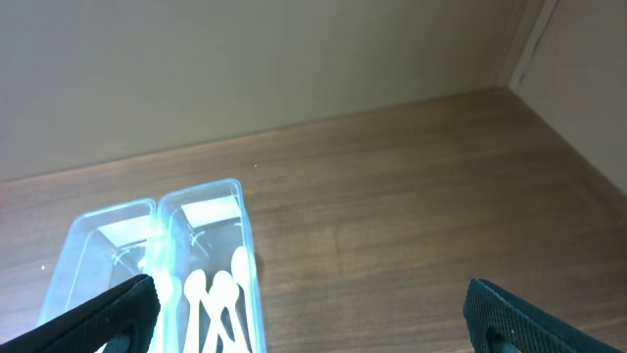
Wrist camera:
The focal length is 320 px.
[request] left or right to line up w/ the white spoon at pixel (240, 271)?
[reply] Left
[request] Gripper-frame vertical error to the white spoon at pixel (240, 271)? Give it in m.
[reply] Down: 0.27 m
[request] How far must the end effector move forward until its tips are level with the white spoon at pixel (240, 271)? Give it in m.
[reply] Approximately 0.32 m
